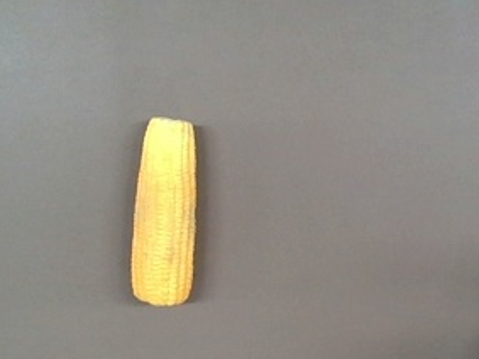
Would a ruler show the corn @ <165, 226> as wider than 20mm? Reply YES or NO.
YES.
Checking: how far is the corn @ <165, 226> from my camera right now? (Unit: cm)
It's about 52.6cm away.
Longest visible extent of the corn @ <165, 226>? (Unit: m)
About 0.151m, I think.
